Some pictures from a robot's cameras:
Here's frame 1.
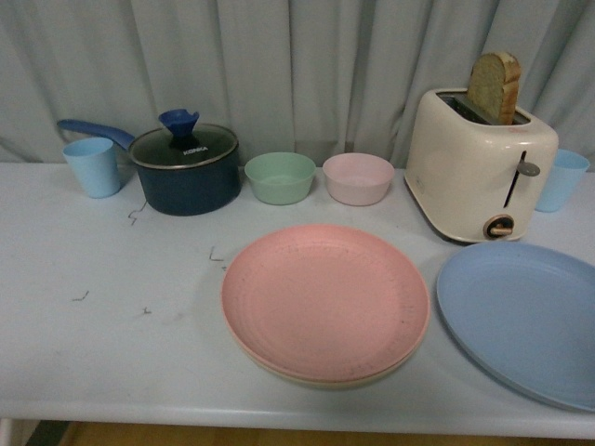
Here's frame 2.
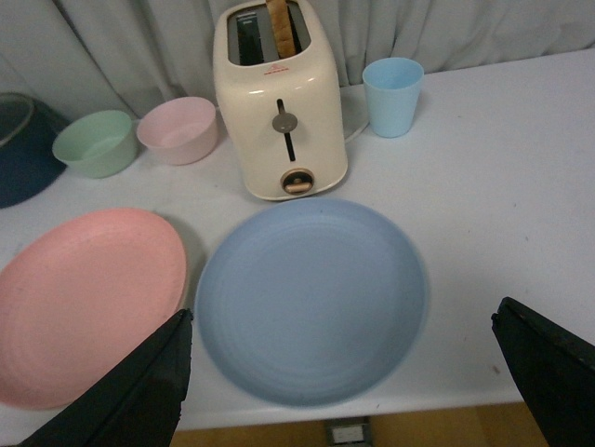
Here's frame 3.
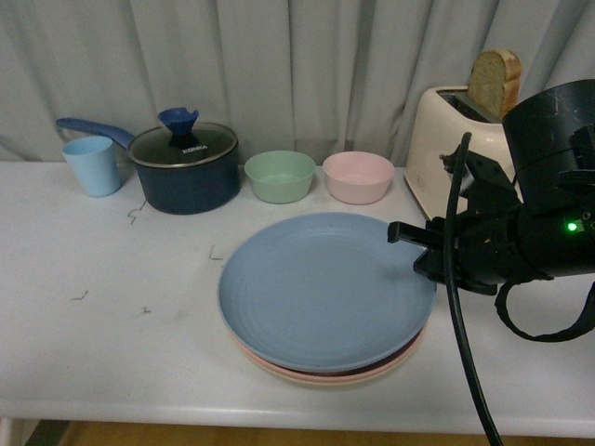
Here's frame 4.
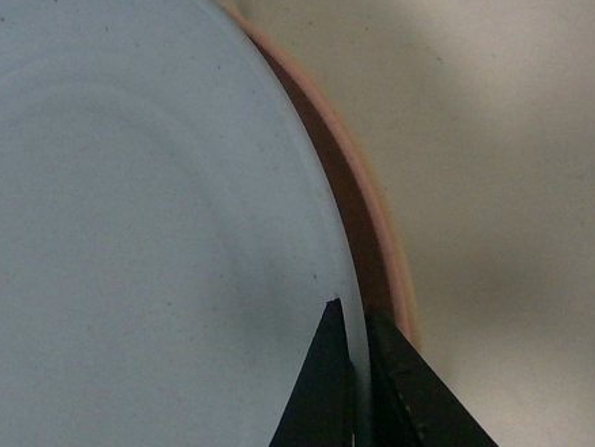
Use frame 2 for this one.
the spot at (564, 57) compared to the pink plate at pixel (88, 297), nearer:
The pink plate at pixel (88, 297)
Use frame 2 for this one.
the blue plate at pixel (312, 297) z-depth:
37.7 cm
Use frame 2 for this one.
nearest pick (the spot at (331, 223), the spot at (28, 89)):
The spot at (331, 223)
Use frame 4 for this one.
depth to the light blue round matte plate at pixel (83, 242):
14.3 cm
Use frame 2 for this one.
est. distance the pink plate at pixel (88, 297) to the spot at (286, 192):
25.5 cm
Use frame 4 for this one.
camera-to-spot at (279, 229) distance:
11.9 cm
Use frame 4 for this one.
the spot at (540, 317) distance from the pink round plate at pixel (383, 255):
4.1 cm
